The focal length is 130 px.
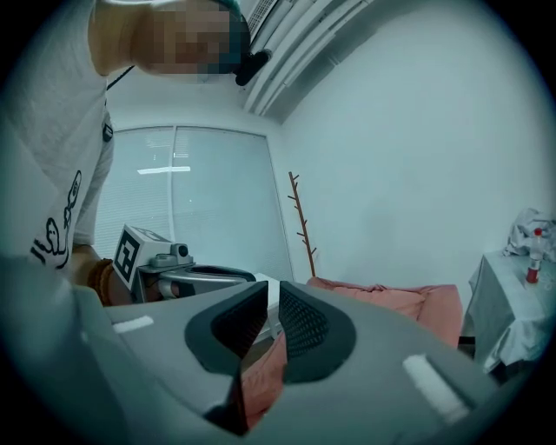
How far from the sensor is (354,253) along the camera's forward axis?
3.542 feet

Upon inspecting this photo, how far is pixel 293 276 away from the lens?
149.7 cm

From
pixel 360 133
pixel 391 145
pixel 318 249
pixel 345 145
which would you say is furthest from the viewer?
pixel 318 249

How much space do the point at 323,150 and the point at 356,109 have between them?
1.660 feet

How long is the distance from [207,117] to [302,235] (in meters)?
1.746

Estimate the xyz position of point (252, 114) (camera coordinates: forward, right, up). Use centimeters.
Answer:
(150.5, -33.9, 145.6)

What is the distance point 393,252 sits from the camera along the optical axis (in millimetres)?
799

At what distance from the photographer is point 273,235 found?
57.05 inches

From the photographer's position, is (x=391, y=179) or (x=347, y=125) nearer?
(x=391, y=179)

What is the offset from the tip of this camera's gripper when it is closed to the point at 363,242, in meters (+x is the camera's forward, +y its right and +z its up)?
(0.891, 0.742, -0.131)

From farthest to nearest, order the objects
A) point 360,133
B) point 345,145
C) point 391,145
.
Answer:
1. point 345,145
2. point 360,133
3. point 391,145

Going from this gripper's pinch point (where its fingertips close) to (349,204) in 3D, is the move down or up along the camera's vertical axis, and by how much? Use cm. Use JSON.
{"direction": "up", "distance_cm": 19.3}

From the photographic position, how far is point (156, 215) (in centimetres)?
90.6

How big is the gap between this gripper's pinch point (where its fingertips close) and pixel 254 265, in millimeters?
1278

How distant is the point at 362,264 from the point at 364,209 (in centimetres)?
48.0

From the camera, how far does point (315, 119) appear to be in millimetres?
1215

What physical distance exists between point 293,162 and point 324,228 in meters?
0.912

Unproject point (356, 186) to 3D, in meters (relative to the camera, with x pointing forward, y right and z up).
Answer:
(1.001, 0.673, 0.289)

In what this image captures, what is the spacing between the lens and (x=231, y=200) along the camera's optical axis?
1.266 metres

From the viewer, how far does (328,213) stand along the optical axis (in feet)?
4.165

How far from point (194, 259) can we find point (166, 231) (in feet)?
1.128

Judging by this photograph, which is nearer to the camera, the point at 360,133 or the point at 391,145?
the point at 391,145

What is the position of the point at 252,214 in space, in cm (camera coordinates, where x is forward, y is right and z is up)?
(136.1, -25.9, 6.5)

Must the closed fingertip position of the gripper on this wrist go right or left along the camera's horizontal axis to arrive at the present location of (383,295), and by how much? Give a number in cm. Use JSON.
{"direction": "right", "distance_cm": 41.1}

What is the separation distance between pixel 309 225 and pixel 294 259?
1.431 ft

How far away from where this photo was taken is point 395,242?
782mm

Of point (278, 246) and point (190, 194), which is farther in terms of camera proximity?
point (278, 246)
